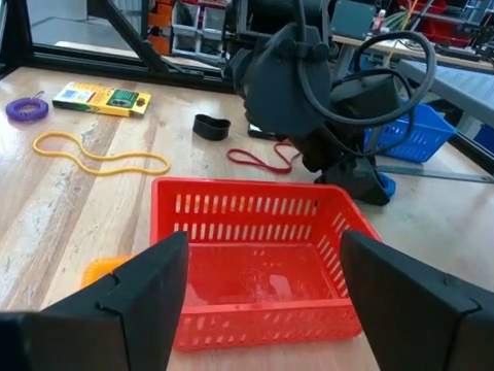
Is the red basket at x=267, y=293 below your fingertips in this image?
yes
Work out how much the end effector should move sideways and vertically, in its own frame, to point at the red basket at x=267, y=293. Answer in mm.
right by 15; down by 103
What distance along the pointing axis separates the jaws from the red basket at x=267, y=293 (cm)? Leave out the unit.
10.5
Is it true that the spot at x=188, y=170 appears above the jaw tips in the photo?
yes
